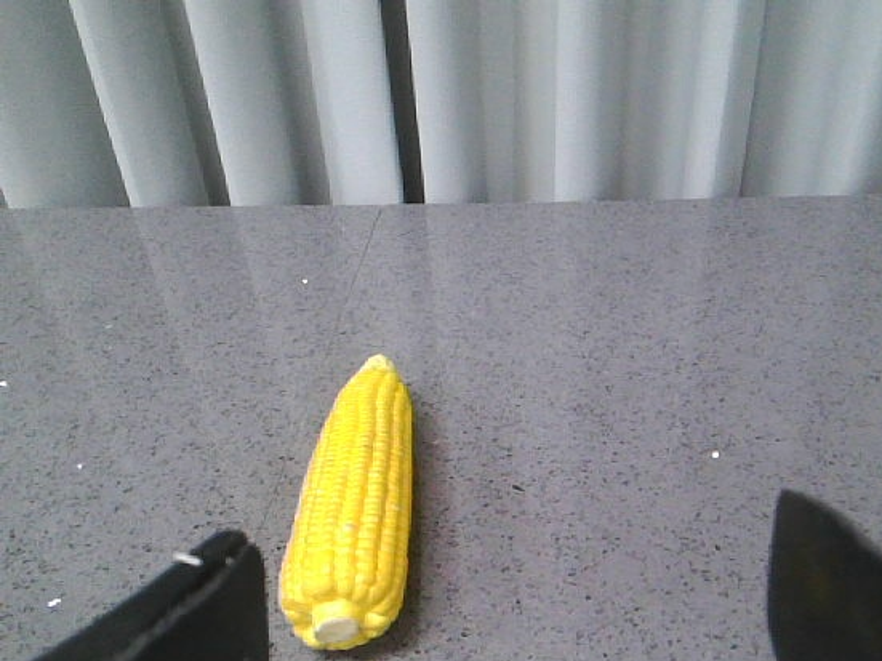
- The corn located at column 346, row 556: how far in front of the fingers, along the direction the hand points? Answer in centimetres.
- Roughly 15.8 cm.
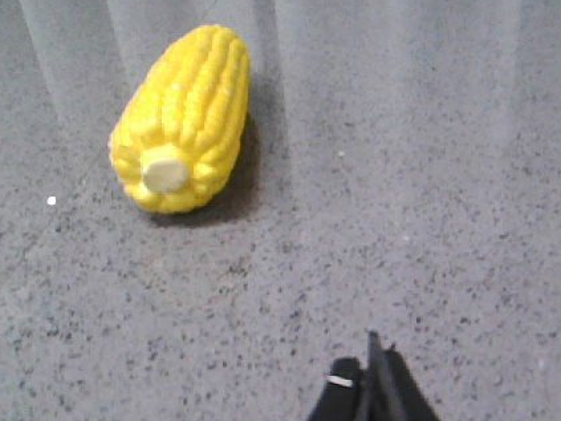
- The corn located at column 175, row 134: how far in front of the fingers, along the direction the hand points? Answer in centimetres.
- Roughly 14.6 cm.
